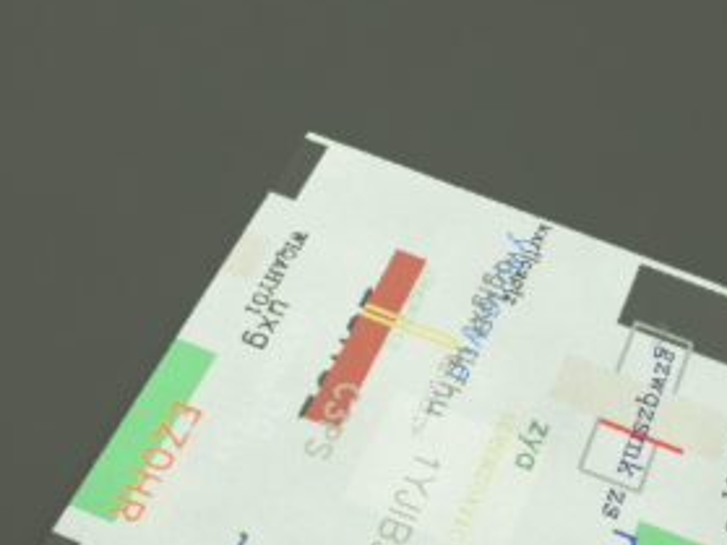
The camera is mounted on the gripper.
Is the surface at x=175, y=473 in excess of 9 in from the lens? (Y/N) N
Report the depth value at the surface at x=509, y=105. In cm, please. The camera is 26 cm from the surface at x=509, y=105.
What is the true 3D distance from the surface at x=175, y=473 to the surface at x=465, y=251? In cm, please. It's about 6 cm.
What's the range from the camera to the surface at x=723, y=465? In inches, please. Around 7 in.
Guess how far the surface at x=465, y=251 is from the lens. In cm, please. Estimated at 19 cm.
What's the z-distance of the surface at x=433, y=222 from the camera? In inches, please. 8 in from the camera.
